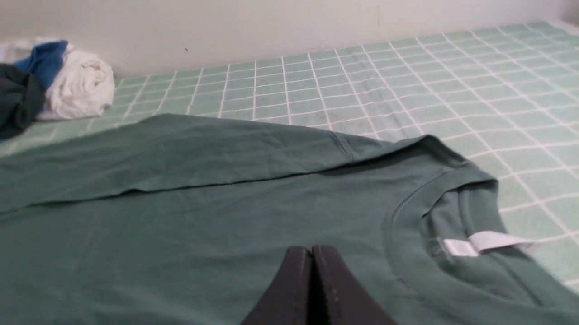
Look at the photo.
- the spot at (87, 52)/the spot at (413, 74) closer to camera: The spot at (413, 74).
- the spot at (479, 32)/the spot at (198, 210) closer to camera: The spot at (198, 210).
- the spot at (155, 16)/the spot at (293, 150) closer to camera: The spot at (293, 150).
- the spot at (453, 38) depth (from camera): 0.740 m.
